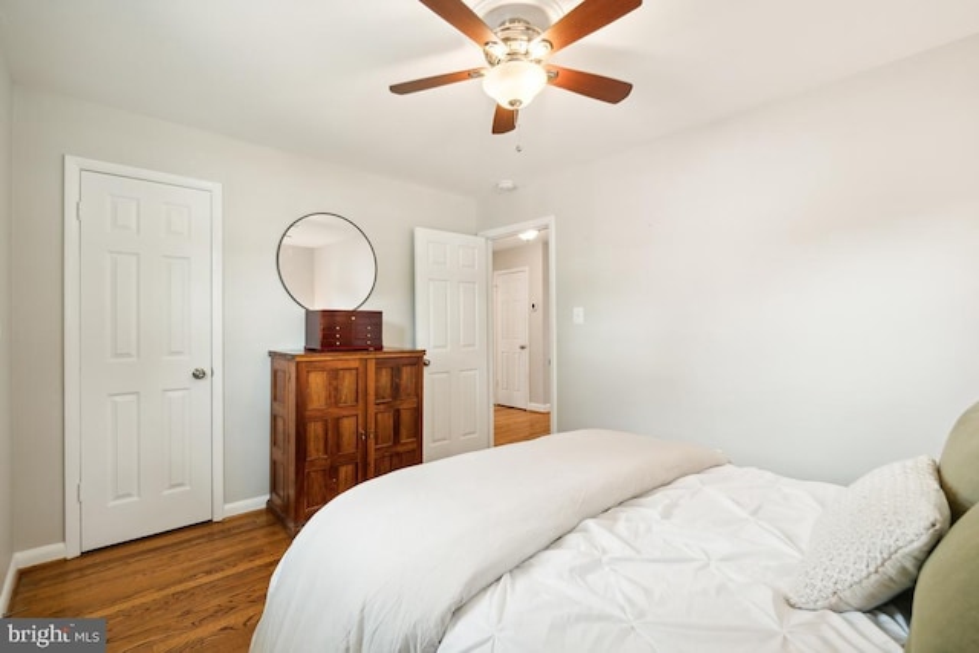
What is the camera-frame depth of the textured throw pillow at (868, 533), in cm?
83.5
